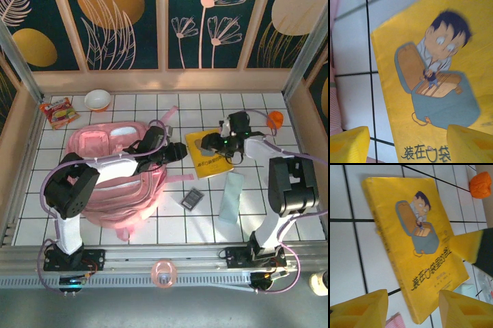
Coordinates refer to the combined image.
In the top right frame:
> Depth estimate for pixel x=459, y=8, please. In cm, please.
Estimated at 11.5 centimeters.
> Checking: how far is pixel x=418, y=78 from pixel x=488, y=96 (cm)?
About 6.4 centimeters apart.
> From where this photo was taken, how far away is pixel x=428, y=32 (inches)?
It's roughly 5.2 inches from the lens.
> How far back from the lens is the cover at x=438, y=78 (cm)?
Roughly 12.8 centimeters from the viewpoint.
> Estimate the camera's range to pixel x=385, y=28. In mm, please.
158 millimeters.
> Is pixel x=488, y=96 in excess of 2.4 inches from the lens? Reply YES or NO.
YES.
